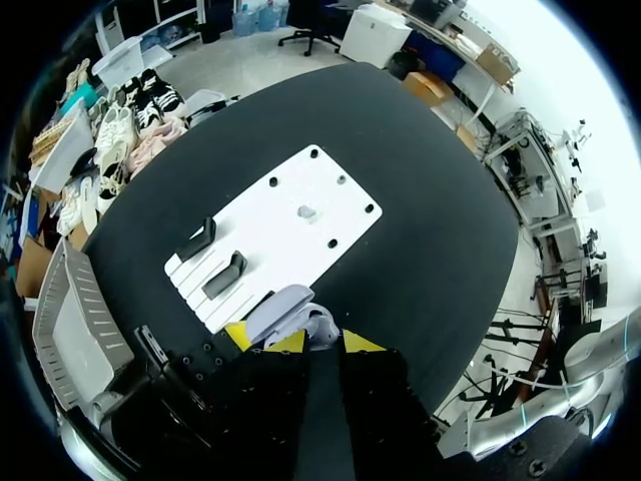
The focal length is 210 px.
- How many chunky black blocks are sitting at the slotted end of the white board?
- There are two chunky black blocks there.
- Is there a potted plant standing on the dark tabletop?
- No, there isn't a potted plant on the tabletop.
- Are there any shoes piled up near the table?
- Yes, on the left side.
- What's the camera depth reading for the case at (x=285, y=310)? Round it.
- 5 inches
